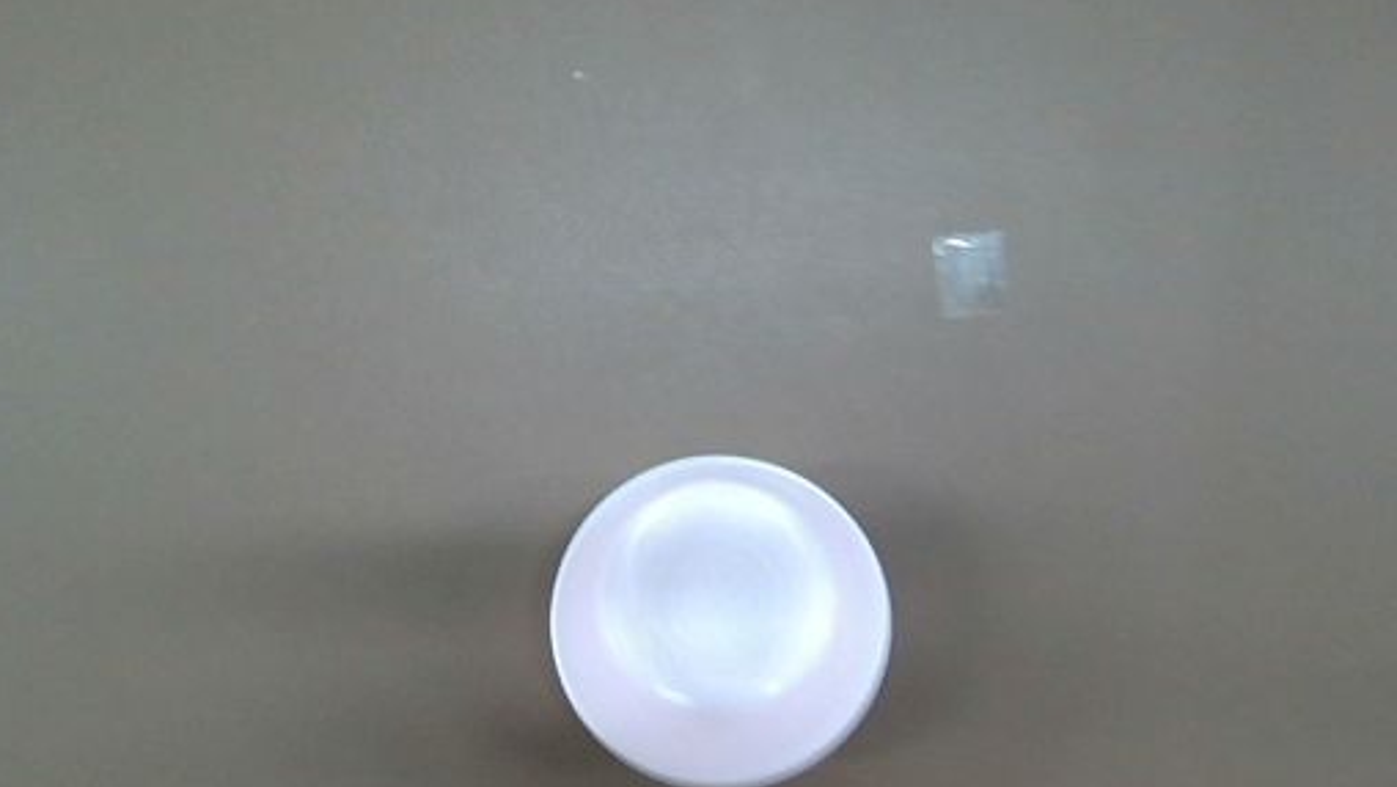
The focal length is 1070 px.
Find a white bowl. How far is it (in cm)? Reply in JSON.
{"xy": [721, 601], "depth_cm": 42.5}
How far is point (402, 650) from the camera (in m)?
0.429
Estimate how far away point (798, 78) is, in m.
0.393
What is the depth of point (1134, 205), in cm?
40.1
